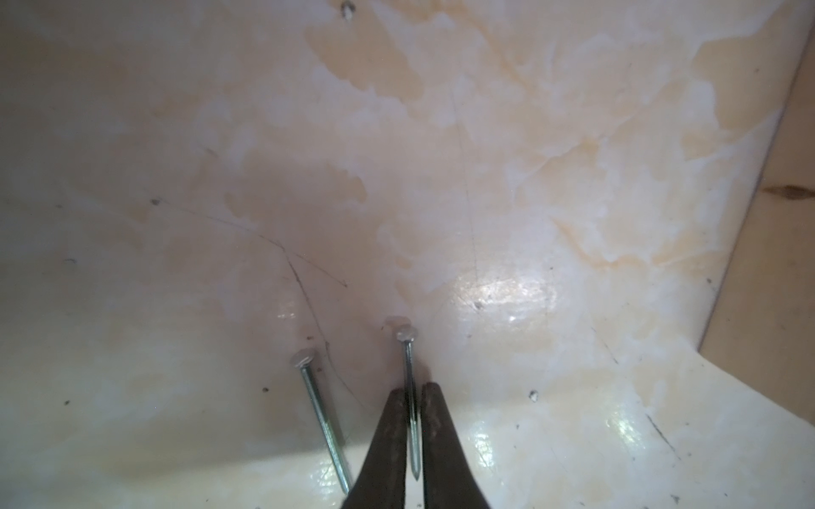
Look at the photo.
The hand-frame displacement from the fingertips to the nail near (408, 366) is 1 mm to the left, 13 mm up and 3 mm forward.
